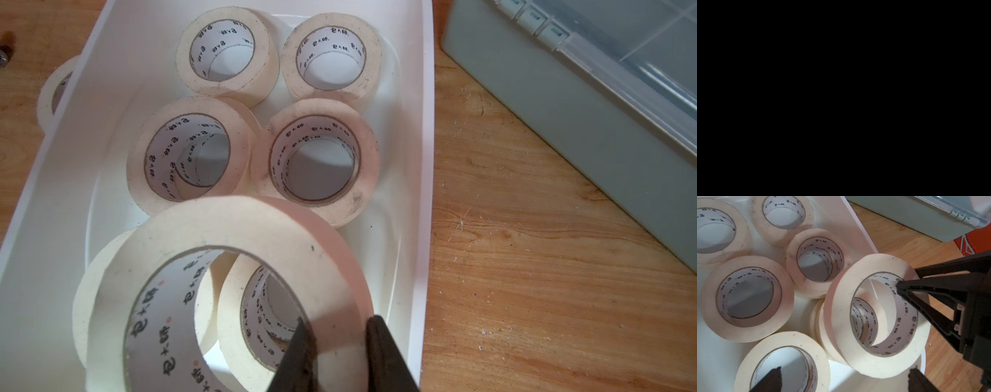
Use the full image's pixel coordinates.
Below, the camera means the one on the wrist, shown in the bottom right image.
gripper tip distance to the held roll seen at (876,365) (inches) = 3
